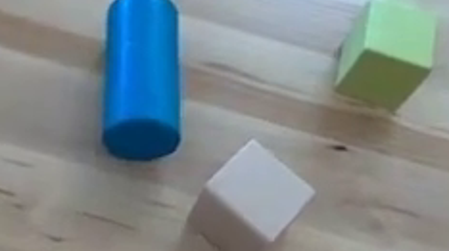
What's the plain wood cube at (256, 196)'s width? About 3.0 centimetres
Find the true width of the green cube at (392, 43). About 3.5 centimetres
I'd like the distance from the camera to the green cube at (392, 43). About 25.4 centimetres
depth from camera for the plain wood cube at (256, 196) About 21.8 centimetres
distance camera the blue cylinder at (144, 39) About 24.2 centimetres
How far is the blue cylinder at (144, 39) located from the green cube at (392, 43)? About 10.2 centimetres
